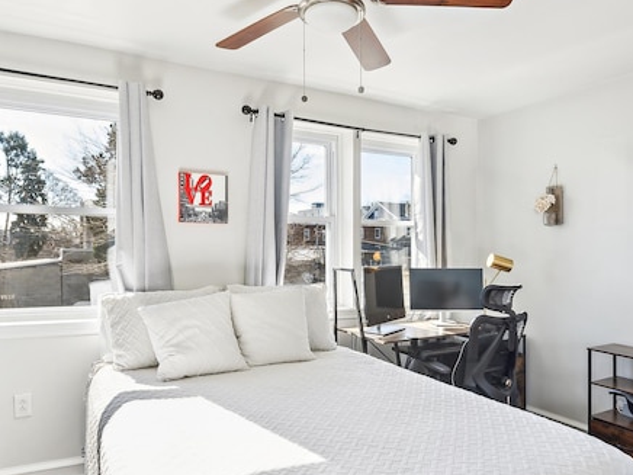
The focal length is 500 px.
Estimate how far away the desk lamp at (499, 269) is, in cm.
363.1
